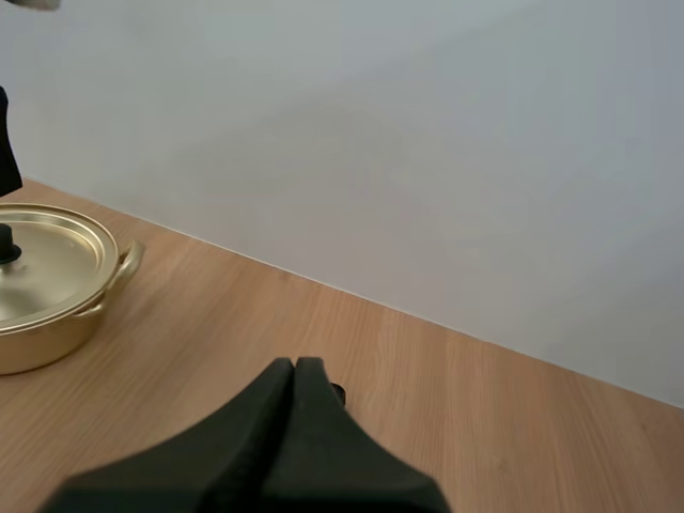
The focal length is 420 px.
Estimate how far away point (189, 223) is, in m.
0.523
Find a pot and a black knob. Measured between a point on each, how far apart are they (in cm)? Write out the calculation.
Pot: at (65, 271), depth: about 35.0 cm
Black knob: at (11, 251), depth: about 33.3 cm
Difference in the image plane: about 3.7 cm
Depth difference = 35.0 - 33.3 = 1.7 cm
Straight-line distance = sqrt(difference in the image plane^2 + depth difference^2) = sqrt(3.7^2 + 1.7^2) = 4.1 cm
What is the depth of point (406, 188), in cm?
43.6
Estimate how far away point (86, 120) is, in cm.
47.4
